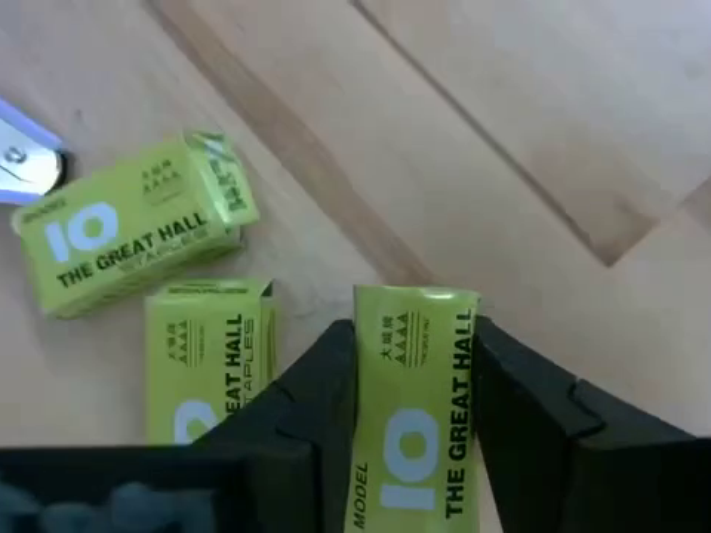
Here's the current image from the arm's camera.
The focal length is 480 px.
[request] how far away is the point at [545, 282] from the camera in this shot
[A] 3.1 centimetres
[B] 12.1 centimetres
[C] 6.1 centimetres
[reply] B
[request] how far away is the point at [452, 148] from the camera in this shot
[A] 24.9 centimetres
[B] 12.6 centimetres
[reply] B
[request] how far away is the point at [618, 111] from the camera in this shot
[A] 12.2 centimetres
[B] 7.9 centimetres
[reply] A
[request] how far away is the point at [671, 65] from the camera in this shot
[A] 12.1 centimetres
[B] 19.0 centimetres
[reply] A
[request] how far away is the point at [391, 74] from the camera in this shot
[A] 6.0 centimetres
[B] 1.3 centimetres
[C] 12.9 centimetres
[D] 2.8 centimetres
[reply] C
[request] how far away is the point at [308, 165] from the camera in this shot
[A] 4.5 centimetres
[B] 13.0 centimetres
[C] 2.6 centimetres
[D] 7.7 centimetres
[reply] B
